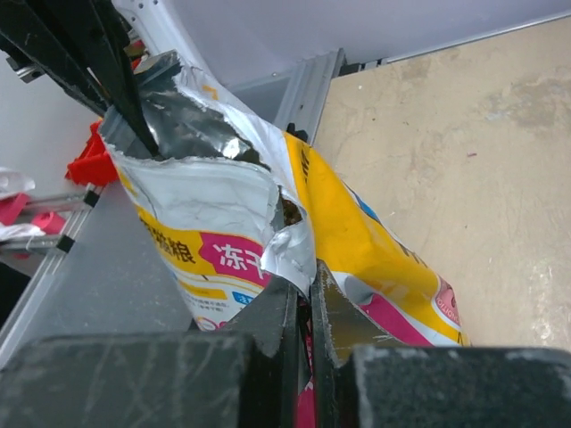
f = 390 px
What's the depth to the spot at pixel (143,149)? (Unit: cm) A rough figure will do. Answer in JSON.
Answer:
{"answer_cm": 27}
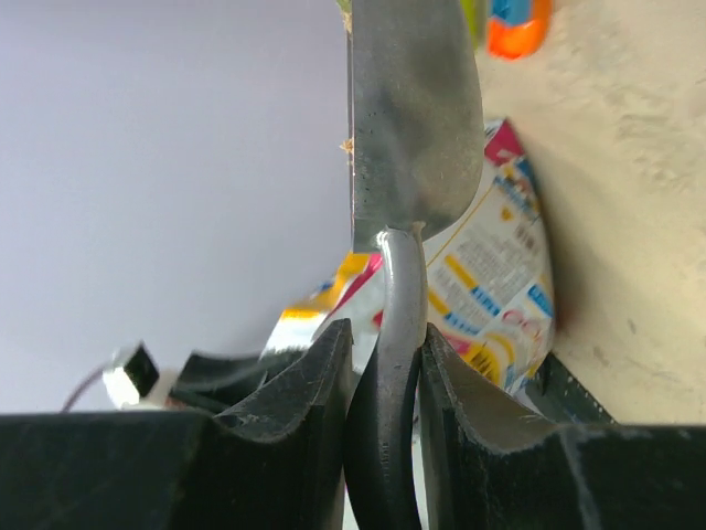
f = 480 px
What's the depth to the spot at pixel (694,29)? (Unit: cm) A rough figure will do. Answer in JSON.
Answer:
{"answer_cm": 26}
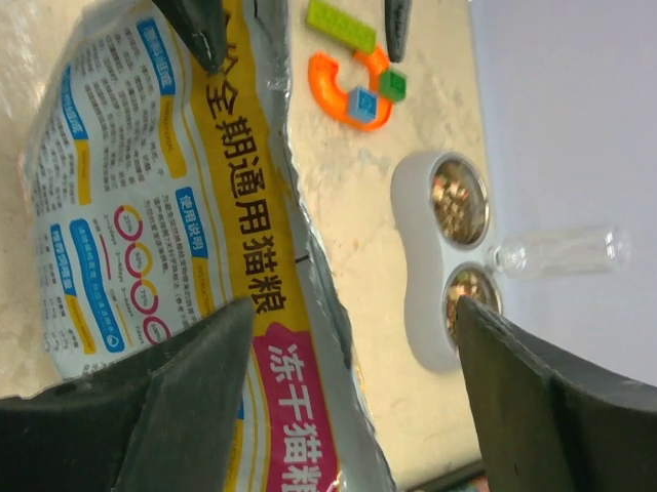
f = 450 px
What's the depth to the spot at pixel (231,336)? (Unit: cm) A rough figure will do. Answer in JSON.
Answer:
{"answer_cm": 12}
